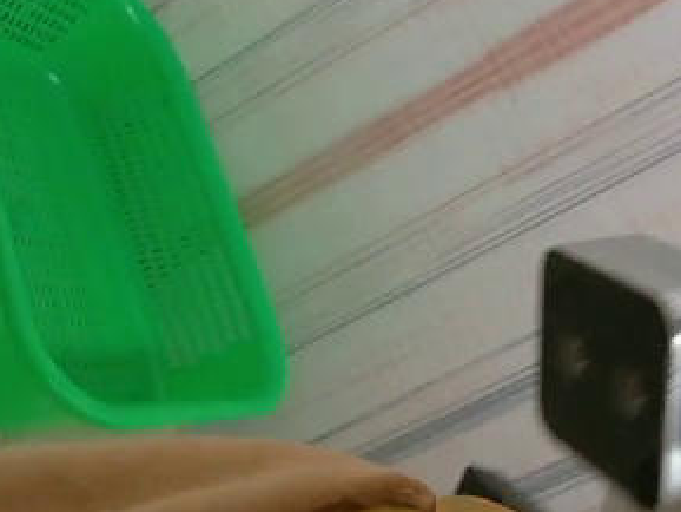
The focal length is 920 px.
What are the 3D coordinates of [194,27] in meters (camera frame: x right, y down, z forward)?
(-0.123, -0.194, 0.781)

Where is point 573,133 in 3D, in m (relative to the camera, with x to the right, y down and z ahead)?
(0.177, -0.093, 0.683)

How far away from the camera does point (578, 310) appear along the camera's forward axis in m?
0.172

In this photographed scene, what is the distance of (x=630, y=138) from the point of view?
0.669 meters

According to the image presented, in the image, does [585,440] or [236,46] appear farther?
[236,46]

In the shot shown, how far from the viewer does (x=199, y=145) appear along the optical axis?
2.455 feet

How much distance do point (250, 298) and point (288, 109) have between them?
0.161 metres

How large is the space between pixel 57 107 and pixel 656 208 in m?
0.483

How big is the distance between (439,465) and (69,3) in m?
0.469

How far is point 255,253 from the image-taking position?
0.777m

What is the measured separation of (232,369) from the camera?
0.698 metres

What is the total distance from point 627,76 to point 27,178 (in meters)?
0.452

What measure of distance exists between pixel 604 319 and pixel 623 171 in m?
0.539

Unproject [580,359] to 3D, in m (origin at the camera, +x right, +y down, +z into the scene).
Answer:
(0.046, 0.020, 0.173)

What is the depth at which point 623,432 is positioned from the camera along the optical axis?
0.164m

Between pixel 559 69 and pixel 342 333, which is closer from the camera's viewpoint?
pixel 559 69

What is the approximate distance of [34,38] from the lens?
0.749m

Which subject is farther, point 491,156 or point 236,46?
point 236,46

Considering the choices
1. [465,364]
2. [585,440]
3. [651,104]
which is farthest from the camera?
[465,364]

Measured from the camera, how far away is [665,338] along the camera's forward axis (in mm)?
150

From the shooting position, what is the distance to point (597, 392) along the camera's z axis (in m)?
0.169

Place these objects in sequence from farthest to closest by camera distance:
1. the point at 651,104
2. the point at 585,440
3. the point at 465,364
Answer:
the point at 465,364 > the point at 651,104 > the point at 585,440

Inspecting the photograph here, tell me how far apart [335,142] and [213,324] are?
0.570 ft
